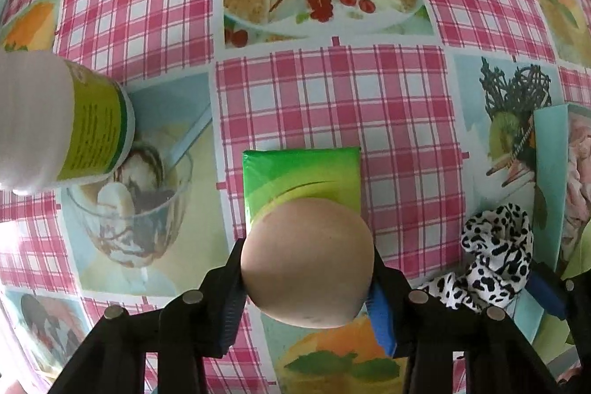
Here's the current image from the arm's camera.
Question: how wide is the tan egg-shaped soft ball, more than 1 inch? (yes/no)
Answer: yes

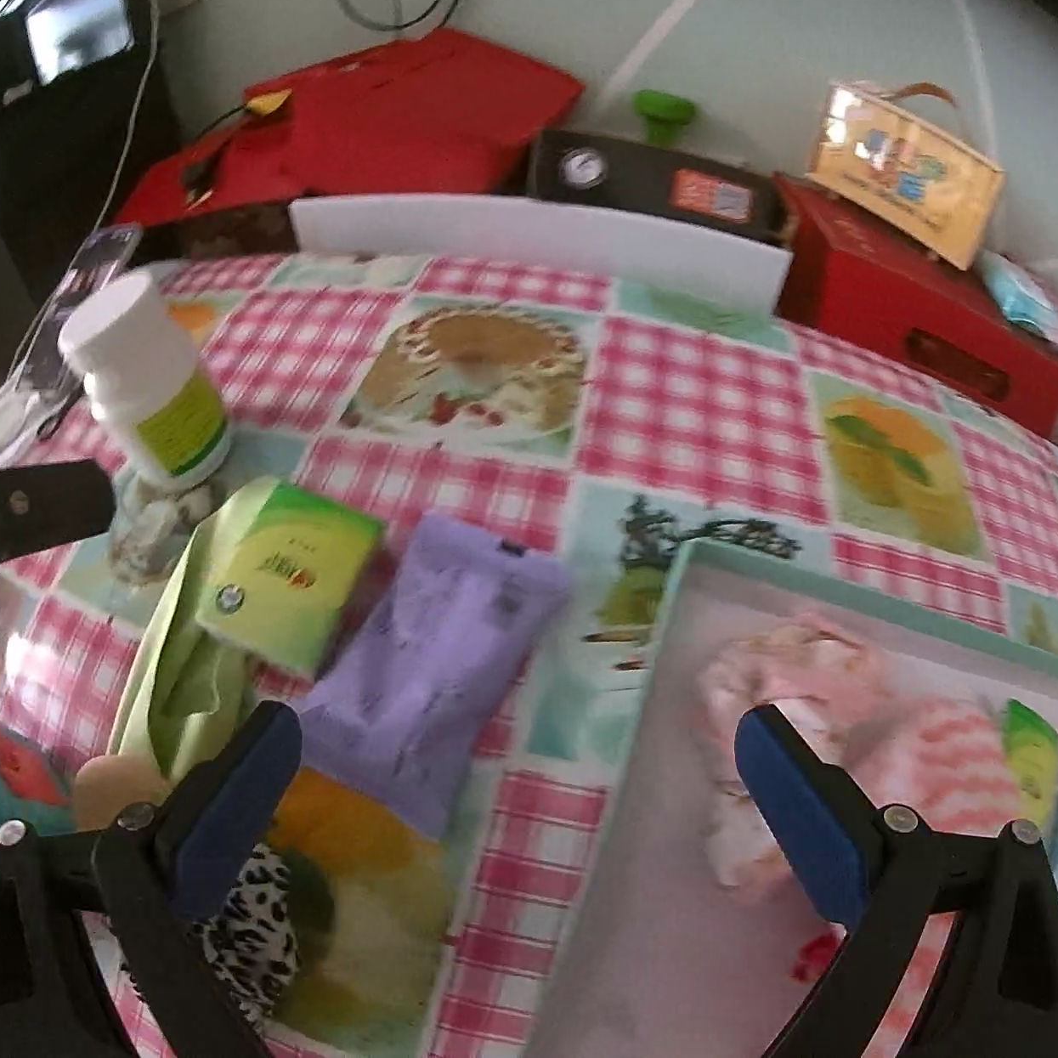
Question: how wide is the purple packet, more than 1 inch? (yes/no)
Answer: yes

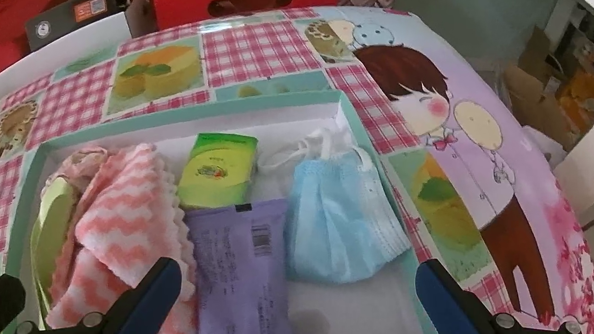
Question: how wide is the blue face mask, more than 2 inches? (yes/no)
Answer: yes

